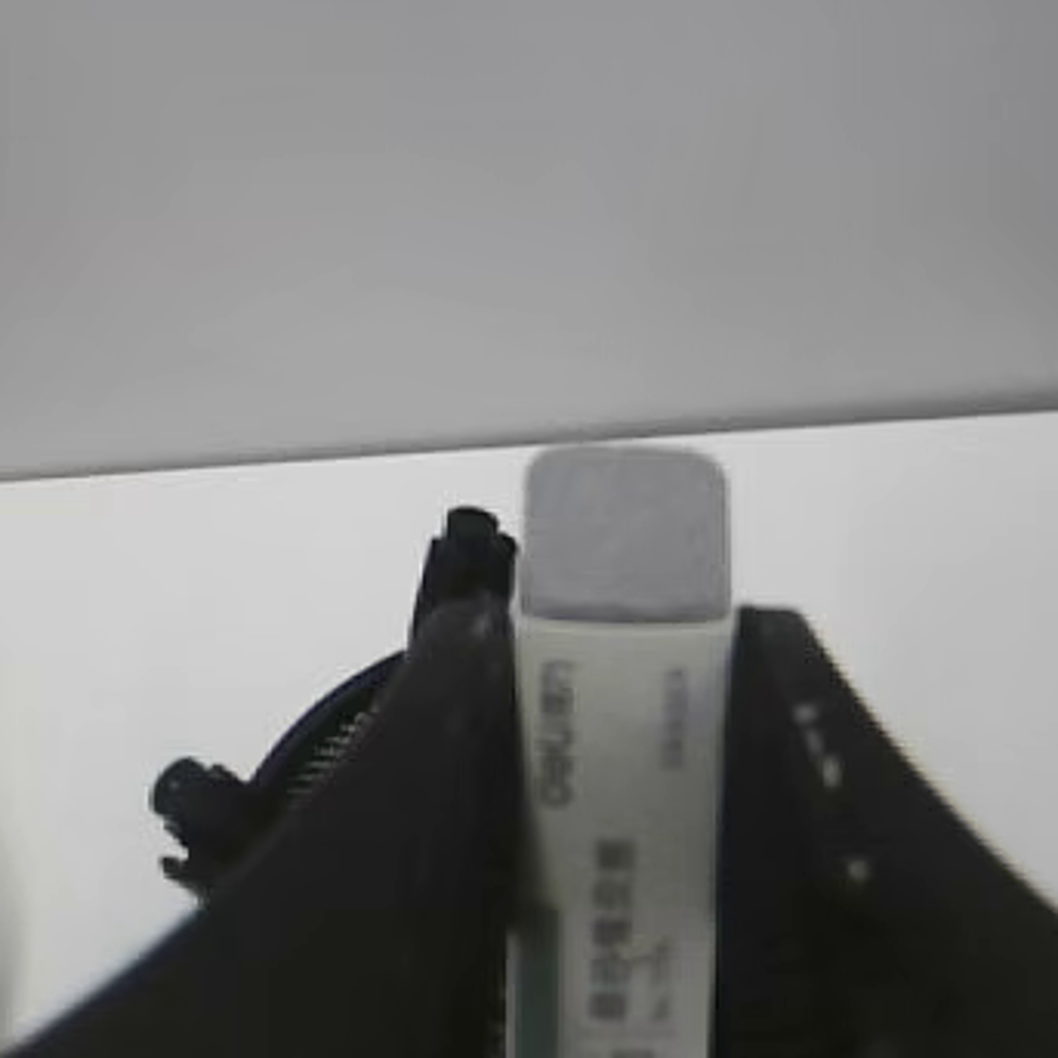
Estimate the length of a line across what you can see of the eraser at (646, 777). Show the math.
Real span ≈ 1.3 cm
Endpoints: (524, 776), (718, 778)
Span in pixels = sqrt((718 - 524)^2 + (778 - 776)^2) = 194 px
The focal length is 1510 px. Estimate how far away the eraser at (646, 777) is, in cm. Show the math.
Depth = focal length * real span / span in pixels = 1510 * 1.3 / 194 = 10.1 cm
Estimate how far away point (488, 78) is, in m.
0.271
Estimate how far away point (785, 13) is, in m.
0.271
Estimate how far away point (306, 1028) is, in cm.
6.6
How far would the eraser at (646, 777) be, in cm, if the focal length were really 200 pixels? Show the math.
Depth = focal length * real span / span in pixels = 200 * 1.3 / 194 = 1.3 cm
